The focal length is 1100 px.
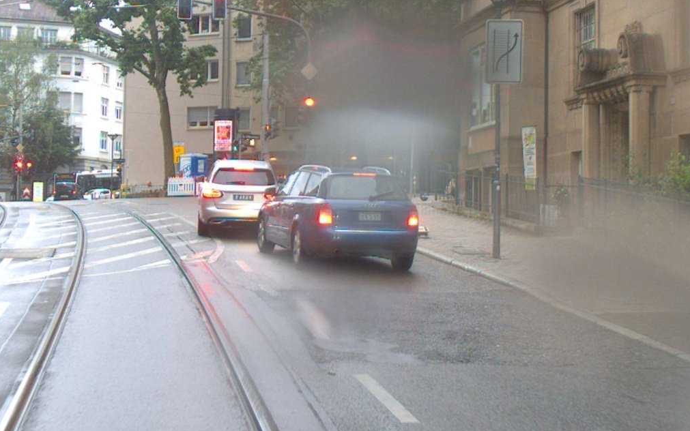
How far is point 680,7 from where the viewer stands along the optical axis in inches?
845

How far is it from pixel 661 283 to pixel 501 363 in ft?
21.9

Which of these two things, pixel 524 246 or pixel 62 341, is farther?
pixel 524 246

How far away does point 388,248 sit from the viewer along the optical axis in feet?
50.6

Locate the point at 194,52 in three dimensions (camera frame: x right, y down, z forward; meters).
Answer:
(-8.77, -8.99, 63.32)

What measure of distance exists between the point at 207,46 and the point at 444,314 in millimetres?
54833

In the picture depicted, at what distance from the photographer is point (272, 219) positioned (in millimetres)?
17897

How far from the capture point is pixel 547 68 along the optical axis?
2791cm

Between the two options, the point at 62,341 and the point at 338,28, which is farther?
the point at 338,28

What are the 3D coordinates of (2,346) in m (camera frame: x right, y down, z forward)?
(-2.78, 1.01, 8.86)

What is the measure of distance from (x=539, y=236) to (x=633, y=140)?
9.16 ft

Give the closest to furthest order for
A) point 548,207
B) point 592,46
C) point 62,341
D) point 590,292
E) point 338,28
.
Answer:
point 62,341, point 590,292, point 592,46, point 548,207, point 338,28

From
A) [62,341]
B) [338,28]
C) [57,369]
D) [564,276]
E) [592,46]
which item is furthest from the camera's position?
[338,28]

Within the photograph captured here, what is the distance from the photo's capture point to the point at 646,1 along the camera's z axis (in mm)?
22860

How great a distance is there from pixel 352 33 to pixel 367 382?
165 feet

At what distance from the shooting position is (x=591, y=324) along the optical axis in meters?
11.5

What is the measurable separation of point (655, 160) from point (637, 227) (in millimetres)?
4687

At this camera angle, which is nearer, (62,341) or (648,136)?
(62,341)

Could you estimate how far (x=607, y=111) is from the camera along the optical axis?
955 inches

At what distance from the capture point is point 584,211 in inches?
949

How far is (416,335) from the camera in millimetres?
10013

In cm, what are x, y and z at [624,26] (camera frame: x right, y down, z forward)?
(596, -388, 2384)

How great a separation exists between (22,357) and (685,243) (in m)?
10.2
